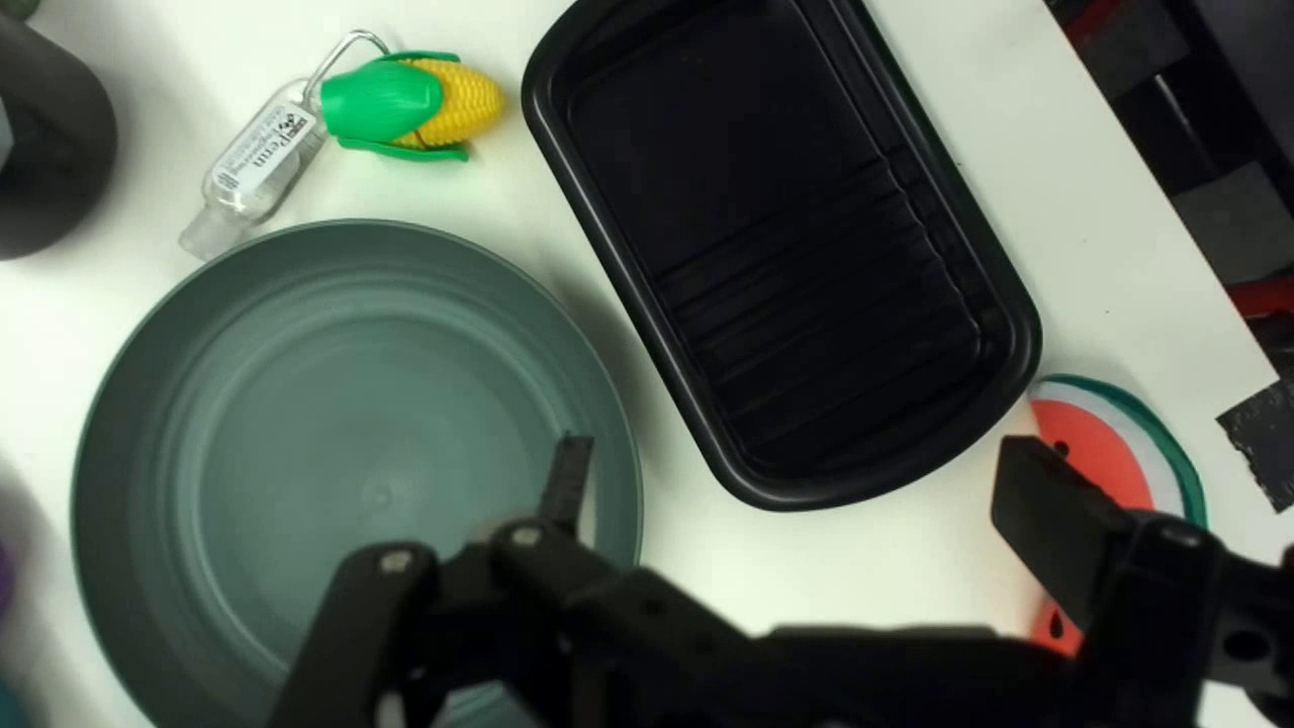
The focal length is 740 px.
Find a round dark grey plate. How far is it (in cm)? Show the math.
Pixel: (352, 382)
Edges: (78, 563), (585, 341)
Span in pixels = √((585 - 78)² + (563 - 341)²) = 553 px
Actual span ≈ 24.3 cm
Depth = focal length × actual span / span in pixels = 740 × 24.3 / 553 = 32.5 cm
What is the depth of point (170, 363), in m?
0.340
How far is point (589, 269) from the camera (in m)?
0.345
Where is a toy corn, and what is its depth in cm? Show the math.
Pixel: (406, 107)
Edges: (320, 106), (502, 106)
Span in pixels = 502 - 320 = 182 px
Actual span ≈ 7.6 cm
Depth = focal length × actual span / span in pixels = 740 × 7.6 / 182 = 30.9 cm
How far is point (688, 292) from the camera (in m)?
0.339
